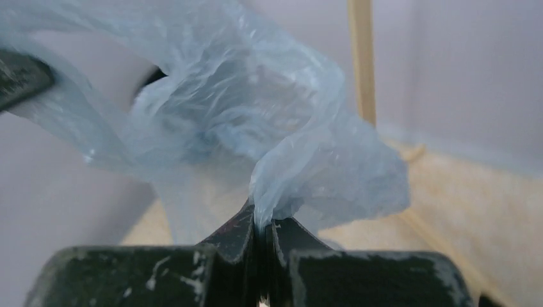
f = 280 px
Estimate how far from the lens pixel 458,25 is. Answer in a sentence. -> It's 409 millimeters away.
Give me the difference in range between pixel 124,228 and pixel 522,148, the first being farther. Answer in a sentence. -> It's 260 millimeters deeper.
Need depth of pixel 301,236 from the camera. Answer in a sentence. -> I'd estimate 83 millimeters.
